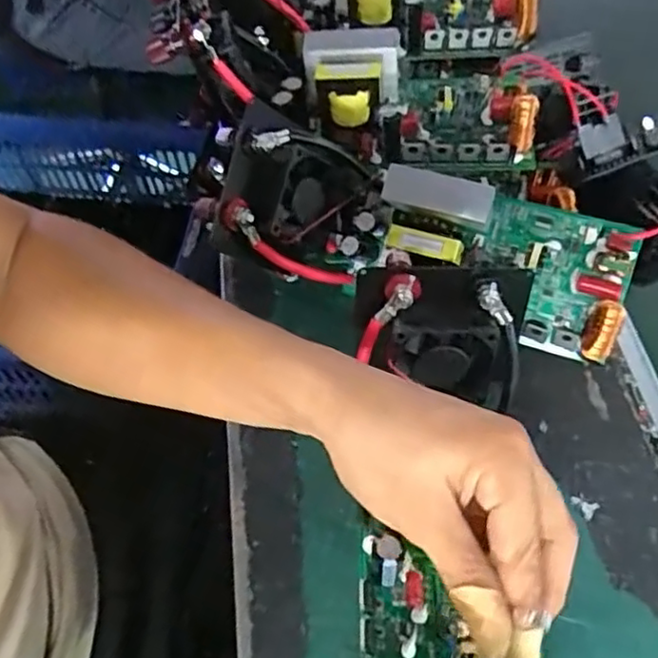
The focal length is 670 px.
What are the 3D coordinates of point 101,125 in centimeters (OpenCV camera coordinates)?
(-40.2, -35.9, 117.8)

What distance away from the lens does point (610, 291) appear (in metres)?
0.435

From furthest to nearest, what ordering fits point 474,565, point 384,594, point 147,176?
point 147,176
point 384,594
point 474,565

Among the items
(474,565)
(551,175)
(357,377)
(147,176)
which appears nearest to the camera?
(474,565)

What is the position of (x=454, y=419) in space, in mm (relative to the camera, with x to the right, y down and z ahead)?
(52, 37, 274)

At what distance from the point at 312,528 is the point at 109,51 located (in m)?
0.983

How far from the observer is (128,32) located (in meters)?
1.091

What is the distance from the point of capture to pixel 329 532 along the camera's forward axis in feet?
1.310

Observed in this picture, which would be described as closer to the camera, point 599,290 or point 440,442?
point 440,442

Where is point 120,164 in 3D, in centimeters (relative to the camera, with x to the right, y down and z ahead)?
(-38.1, -30.0, 121.8)

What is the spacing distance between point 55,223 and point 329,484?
227 mm

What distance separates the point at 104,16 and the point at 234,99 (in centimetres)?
77.4

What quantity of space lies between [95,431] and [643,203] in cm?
74.4

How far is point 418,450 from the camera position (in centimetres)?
26.8

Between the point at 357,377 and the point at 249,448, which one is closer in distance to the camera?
the point at 357,377

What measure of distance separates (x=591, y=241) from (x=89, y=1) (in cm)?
96.6

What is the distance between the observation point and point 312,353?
0.309 meters

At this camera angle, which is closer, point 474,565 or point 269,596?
point 474,565

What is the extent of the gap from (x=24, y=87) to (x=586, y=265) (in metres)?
1.090

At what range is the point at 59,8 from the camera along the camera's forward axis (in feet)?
3.555

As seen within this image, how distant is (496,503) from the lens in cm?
26.6

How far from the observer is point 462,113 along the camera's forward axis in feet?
1.709

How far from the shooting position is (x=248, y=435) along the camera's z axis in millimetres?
437
